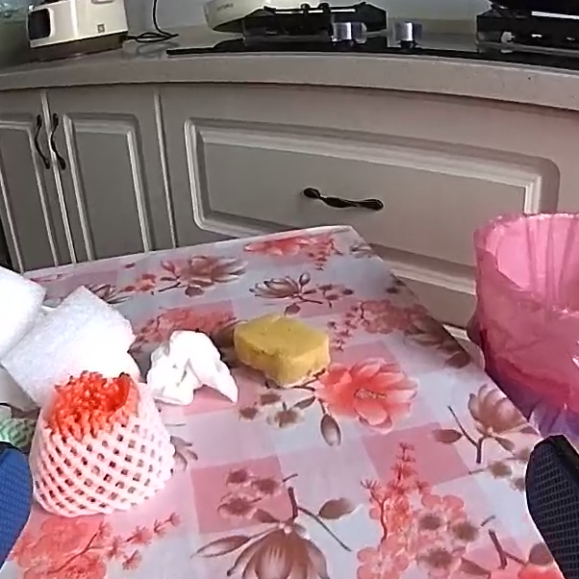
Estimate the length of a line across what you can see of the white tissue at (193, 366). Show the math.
Physical span ≈ 5.7 cm
Opposite edges: (148, 371), (225, 364)
Span in pixels = √((225 − 148)² + (371 − 364)²) = 77 px
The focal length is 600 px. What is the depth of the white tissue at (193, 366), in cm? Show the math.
Distance from the camera = focal length × physical span ÷ span in pixels = 600 × 5.7 ÷ 77 = 44.4 cm
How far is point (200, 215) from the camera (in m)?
1.047
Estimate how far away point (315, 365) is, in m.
0.442
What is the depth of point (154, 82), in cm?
94.8
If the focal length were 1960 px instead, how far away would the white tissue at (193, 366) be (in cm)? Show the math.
Distance from the camera = focal length × physical span ÷ span in pixels = 1960 × 5.7 ÷ 77 = 145.1 cm
